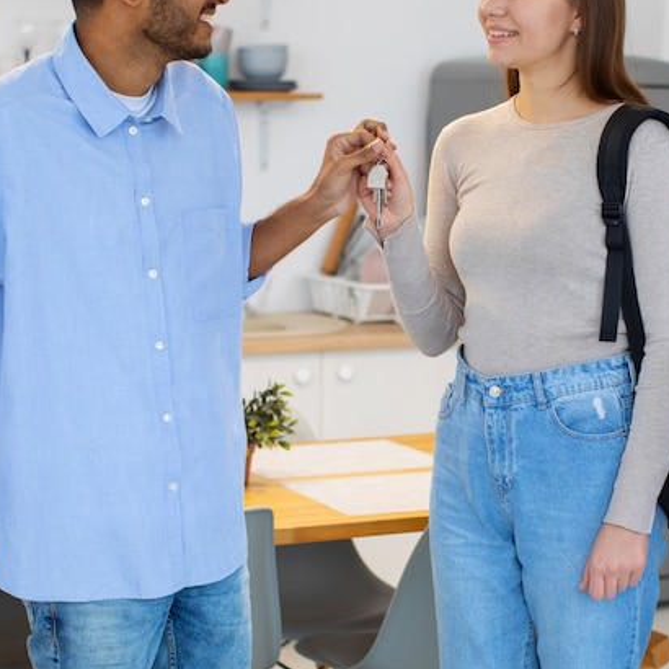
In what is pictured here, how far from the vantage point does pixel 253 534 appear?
2735 mm

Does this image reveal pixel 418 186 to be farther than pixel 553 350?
Yes

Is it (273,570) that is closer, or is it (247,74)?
(273,570)

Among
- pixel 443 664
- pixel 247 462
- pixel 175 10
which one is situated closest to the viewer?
pixel 175 10

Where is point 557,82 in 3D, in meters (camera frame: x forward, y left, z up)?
(2.35, -0.32, 0.36)

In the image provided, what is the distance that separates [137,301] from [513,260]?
0.56 m

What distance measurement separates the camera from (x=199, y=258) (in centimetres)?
215

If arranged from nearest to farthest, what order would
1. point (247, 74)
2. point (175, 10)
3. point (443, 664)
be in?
point (175, 10), point (443, 664), point (247, 74)

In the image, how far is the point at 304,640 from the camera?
317 cm

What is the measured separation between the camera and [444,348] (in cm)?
262

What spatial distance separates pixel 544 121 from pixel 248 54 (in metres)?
2.62

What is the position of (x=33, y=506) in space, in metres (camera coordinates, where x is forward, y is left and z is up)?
(2.03, 0.38, -0.22)

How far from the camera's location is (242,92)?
4.85 meters

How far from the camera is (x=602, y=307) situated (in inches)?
88.4

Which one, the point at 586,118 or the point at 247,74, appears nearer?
the point at 586,118

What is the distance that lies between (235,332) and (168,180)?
232 mm

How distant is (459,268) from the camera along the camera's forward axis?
7.90 feet

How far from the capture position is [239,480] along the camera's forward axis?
2203 millimetres

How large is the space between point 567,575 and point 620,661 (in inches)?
5.9

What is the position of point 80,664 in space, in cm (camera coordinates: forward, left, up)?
(205, 32, -42)

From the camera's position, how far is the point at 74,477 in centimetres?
204

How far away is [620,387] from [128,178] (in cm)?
74

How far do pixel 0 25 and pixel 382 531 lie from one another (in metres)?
2.43
